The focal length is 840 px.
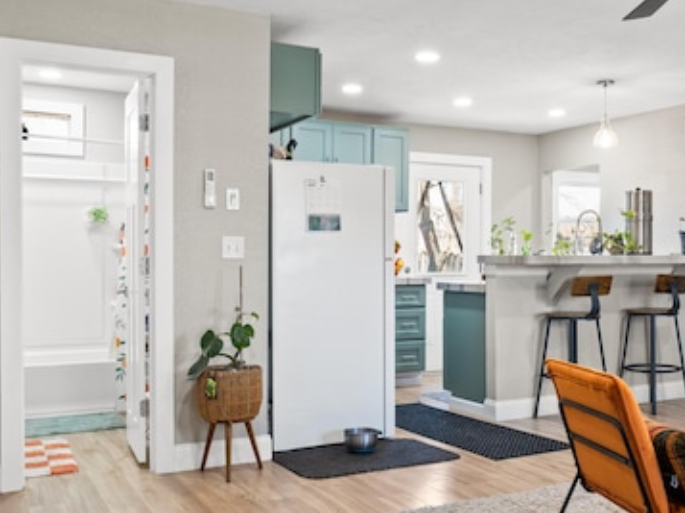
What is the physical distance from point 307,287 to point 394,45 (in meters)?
1.66

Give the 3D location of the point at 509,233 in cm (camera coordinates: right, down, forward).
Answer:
(171, -24, 847)

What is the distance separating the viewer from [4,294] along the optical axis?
4017 millimetres

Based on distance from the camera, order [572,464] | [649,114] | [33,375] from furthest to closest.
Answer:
[649,114] → [33,375] → [572,464]

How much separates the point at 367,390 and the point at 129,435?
4.60ft

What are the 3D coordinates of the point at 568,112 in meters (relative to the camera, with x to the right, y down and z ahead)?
(2.02, -1.29, 7.35)

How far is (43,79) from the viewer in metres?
6.36

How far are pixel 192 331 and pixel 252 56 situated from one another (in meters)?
1.49

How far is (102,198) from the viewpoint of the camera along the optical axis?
6669 mm

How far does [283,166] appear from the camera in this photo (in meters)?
4.70

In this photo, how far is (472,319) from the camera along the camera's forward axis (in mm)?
5805

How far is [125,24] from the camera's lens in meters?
4.29

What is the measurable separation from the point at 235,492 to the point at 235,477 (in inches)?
10.9

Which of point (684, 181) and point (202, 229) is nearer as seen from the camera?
point (202, 229)

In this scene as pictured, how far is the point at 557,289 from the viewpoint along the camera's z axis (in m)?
5.72

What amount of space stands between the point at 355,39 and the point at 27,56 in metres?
1.91

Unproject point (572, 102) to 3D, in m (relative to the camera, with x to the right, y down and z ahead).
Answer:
(1.94, -1.29, 6.92)

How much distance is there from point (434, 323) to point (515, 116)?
85.3 inches

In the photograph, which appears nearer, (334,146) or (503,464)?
(503,464)

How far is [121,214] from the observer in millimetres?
6709

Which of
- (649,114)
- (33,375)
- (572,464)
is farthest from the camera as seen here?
(649,114)

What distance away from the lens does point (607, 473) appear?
8.67 ft

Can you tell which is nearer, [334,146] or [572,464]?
[572,464]
